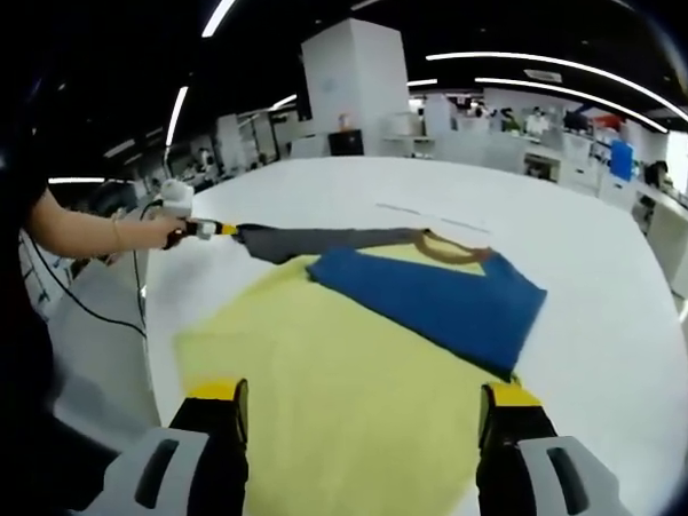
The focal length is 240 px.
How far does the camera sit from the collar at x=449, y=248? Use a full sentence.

From the lens, the collar at x=449, y=248 is about 0.356 meters away.

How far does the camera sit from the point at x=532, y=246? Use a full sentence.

From the lens, the point at x=532, y=246 is about 0.324 meters away.

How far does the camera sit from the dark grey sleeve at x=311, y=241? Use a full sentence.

From the lens, the dark grey sleeve at x=311, y=241 is about 0.454 meters away.

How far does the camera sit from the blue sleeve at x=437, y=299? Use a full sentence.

From the lens, the blue sleeve at x=437, y=299 is about 0.266 meters away.

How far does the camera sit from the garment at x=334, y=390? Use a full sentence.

From the lens, the garment at x=334, y=390 is about 0.193 meters away.

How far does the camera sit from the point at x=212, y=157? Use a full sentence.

From the lens, the point at x=212, y=157 is about 4.703 meters away.

